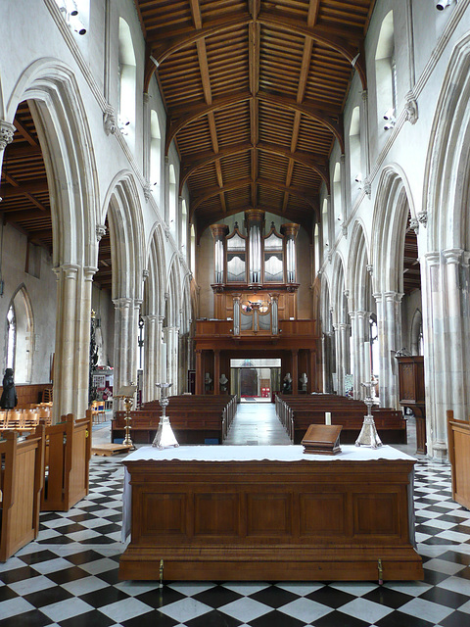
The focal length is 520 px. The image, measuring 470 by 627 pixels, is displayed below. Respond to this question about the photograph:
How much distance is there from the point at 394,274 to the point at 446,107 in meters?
4.78

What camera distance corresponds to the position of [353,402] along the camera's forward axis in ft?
40.5

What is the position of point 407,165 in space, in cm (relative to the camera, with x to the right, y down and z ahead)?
(325, -279, 972)

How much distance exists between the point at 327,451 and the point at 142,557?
4.85ft

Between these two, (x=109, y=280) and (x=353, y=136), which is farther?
(x=109, y=280)

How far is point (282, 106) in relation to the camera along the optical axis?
16.3m

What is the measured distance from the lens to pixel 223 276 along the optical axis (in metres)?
24.5

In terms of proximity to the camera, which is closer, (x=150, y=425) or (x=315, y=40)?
(x=150, y=425)

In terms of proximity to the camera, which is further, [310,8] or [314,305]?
[314,305]

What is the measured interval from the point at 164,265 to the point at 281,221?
11710 mm

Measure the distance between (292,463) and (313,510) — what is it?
1.17 feet

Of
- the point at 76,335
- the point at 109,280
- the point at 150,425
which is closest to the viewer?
the point at 76,335

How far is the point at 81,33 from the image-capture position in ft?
23.4

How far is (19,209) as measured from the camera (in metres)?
14.3

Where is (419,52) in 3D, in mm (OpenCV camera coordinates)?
(3200, -4524, 8953)

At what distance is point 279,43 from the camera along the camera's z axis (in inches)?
536

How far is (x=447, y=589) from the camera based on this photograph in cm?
336

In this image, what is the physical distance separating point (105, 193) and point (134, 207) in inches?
95.9

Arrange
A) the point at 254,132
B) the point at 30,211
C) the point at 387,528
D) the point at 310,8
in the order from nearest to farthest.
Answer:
the point at 387,528 → the point at 310,8 → the point at 30,211 → the point at 254,132

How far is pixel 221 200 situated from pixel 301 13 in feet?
40.3

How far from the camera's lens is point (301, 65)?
46.8 feet

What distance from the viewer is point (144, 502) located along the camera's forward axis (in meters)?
3.60

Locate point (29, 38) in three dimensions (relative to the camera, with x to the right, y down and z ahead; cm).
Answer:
(-245, -328, 616)
